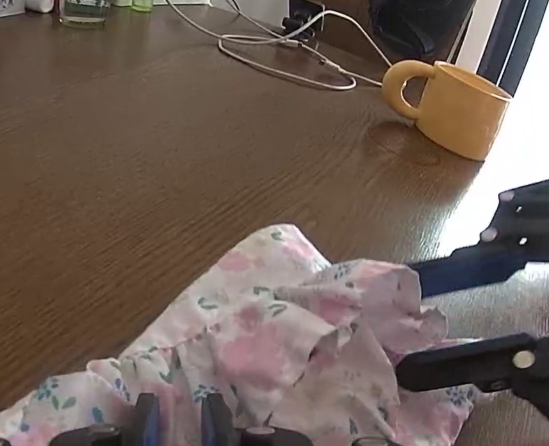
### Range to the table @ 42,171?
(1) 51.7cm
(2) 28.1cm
2

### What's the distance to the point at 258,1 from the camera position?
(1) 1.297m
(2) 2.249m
1

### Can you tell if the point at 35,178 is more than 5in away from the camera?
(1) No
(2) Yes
2

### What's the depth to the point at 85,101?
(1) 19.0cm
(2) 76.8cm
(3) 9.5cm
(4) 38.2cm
4

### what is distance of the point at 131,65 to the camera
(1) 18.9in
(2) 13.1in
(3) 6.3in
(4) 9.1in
1

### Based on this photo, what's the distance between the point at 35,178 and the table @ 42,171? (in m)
0.008m

